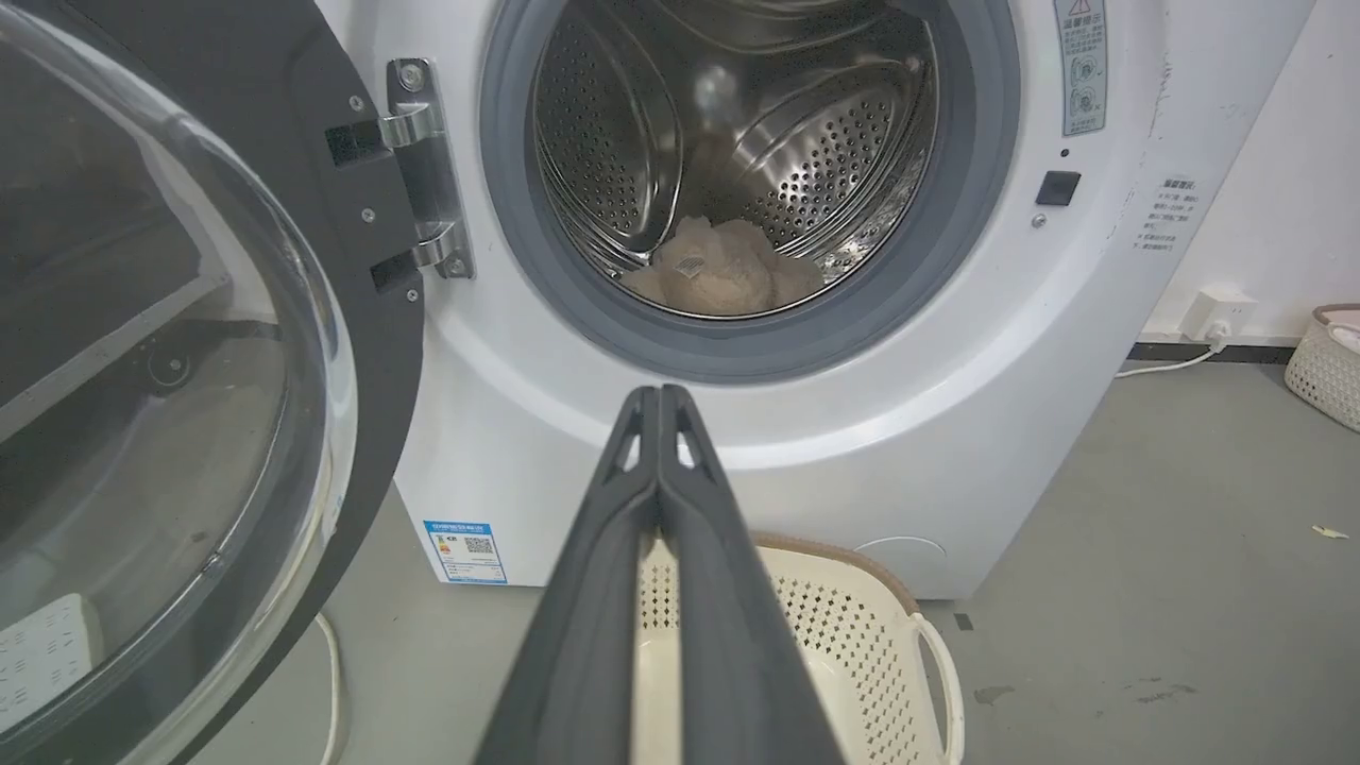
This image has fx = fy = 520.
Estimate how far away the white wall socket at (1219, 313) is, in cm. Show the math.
Actual span ≈ 11.5 cm
Edges: (1203, 341), (1235, 287)
Span in pixels = √((1235 − 1203)² + (341 − 287)²) = 63 px
Distance from the camera = focal length × actual span / span in pixels = 520 × 11.5 / 63 = 94.9 cm
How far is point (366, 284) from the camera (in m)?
0.299
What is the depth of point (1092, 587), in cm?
62.5
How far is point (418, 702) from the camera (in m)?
0.519
